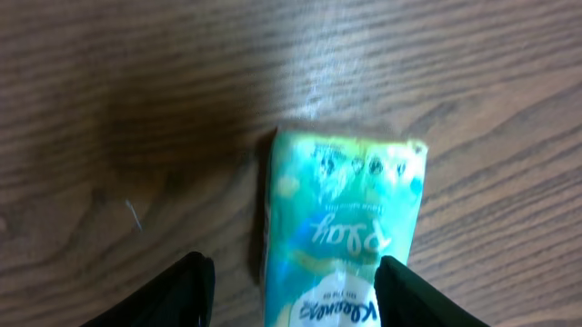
### Gripper-to-teal pack located at (344, 190) alignment offset, please. Answer in inches. Answer in a sentence.
To point right at the teal pack located at (344, 190), I need to shift 0.7 inches to the right and 0.9 inches up.

